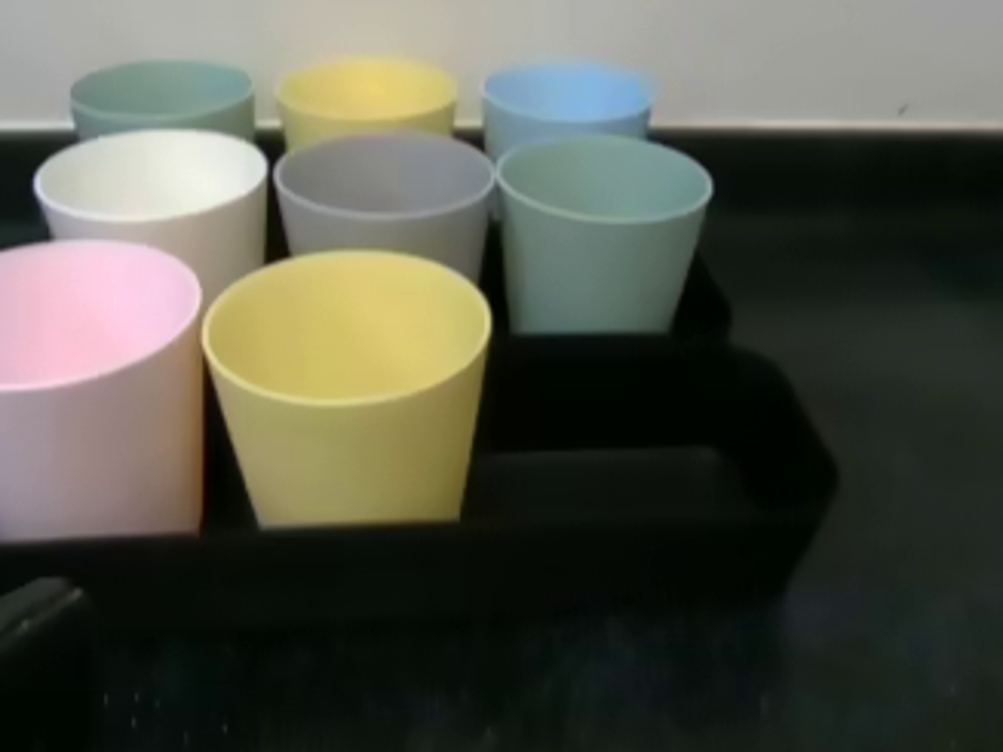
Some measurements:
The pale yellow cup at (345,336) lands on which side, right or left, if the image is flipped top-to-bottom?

left

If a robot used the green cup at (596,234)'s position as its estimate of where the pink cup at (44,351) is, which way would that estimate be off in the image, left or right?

right

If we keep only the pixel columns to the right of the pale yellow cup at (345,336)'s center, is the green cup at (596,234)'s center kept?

yes

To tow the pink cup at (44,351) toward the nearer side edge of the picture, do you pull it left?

yes

